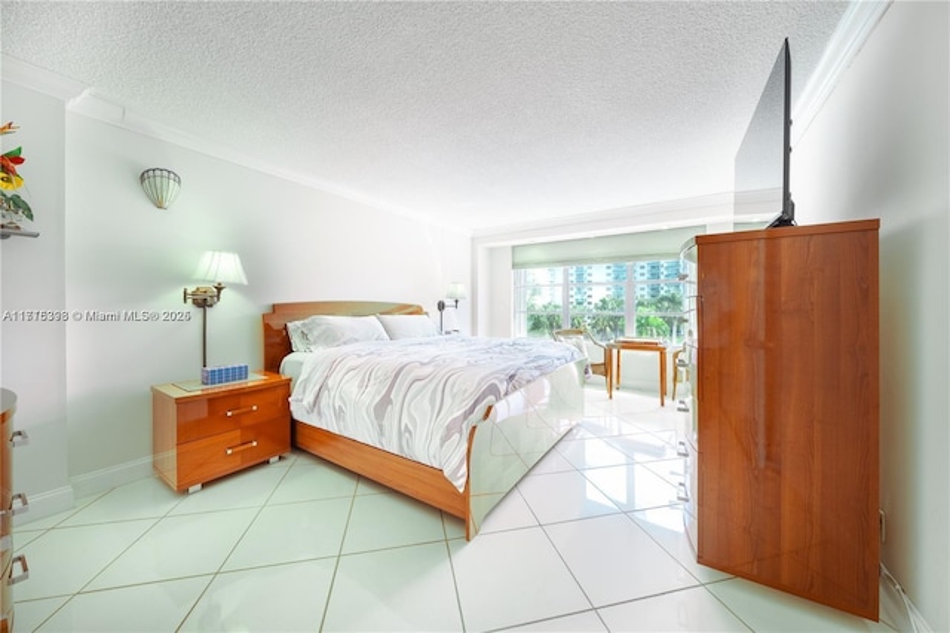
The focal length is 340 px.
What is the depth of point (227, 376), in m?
2.266
